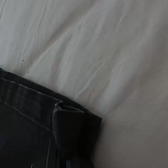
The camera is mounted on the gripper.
Prompt: Can you see whether pixel (118, 105) or the jeans located at (12, 126) is farther from the camera?
Response: jeans located at (12, 126)

Prompt: Can you see whether the white bed sheet located at (118, 4) or pixel (39, 24) is farther from the camera?
Response: pixel (39, 24)

Prompt: Can you see whether pixel (15, 37) or pixel (120, 40) is farther from the camera?
Response: pixel (15, 37)

Prompt: Can you see whether pixel (12, 34) or pixel (162, 17) is farther from the camera?
Response: pixel (12, 34)

Prompt: Could you estimate how far pixel (43, 106) is from the camera? In centimeters, please.
Response: 16

Prompt: How far is it from pixel (43, 106) over to the white bed sheet located at (118, 4)? In centimeters, please.
Response: 10

